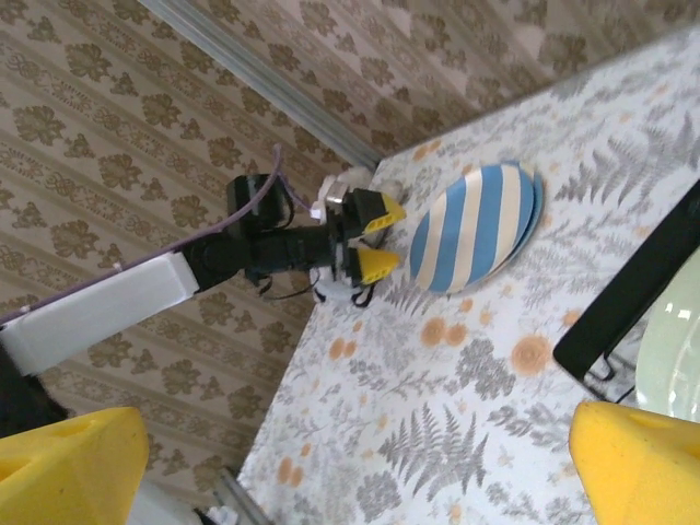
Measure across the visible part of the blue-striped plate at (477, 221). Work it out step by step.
Actual size ≈ 20.6 cm
Edge pixels: (416, 283), (527, 172)
Size in the image = √((527 - 416)² + (283 - 172)²) = 157 px
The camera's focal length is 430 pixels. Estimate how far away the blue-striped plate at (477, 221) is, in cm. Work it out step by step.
Depth = focal length × actual size / size in the image = 430 × 20.6 / 157 = 56.4 cm
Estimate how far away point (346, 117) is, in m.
0.934
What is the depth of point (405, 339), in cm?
58.9
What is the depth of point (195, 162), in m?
0.825
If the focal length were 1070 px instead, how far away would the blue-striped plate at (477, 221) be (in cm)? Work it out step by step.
Depth = focal length × actual size / size in the image = 1070 × 20.6 / 157 = 140.4 cm
